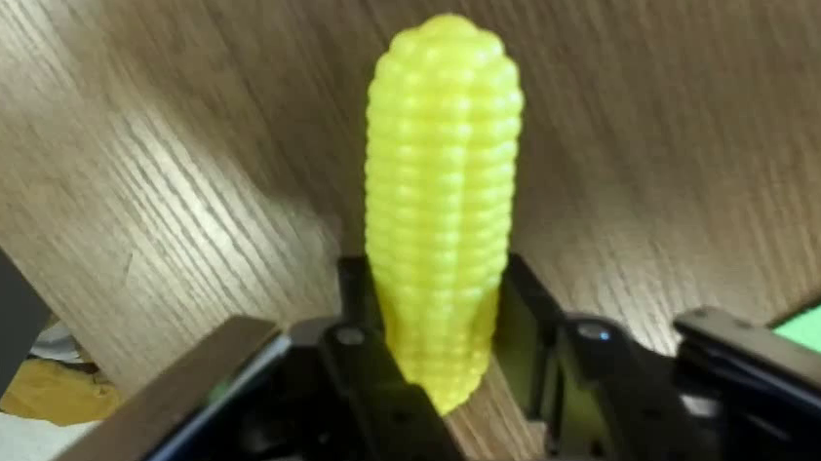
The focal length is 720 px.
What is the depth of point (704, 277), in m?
0.19
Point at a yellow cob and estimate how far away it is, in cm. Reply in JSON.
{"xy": [446, 91], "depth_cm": 13.6}
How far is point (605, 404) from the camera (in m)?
0.10
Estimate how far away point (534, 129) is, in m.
0.17
